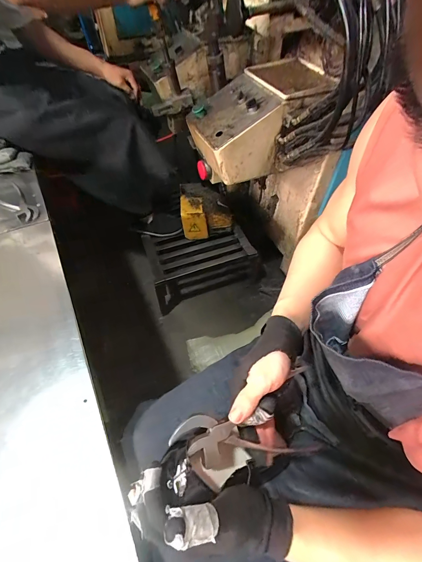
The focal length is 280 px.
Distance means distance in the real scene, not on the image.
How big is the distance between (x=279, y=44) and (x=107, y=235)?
0.986m

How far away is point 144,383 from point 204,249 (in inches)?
25.52

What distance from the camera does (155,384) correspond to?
48.74 inches

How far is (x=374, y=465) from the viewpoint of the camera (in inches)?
15.97

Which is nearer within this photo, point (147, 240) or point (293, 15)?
point (293, 15)

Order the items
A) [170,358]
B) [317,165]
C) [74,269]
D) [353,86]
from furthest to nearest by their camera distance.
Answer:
[170,358] > [74,269] > [317,165] > [353,86]

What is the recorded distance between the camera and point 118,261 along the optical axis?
4.179 ft

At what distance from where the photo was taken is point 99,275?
1.244 m

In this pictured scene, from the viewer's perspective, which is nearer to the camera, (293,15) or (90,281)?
(293,15)

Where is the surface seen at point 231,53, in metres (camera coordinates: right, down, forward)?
(0.088, -0.952, 1.168)

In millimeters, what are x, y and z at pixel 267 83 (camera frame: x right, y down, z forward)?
(167, -584, 826)

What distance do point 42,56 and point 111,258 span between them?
2.739 ft

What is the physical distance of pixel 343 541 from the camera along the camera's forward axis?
27.0cm

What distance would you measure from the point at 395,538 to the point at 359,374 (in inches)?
6.04

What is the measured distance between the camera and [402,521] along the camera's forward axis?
28.8cm

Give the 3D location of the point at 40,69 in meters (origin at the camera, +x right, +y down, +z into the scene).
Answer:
(-0.584, -0.724, 0.959)

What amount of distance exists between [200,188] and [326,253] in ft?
3.034

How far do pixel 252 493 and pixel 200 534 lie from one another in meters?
0.084

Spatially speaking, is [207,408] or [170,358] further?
[170,358]

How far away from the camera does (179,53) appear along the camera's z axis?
105.6 centimetres

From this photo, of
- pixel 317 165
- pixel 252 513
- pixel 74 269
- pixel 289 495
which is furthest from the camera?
pixel 74 269

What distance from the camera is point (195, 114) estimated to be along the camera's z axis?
0.851 metres

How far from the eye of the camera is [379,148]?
25.8 centimetres
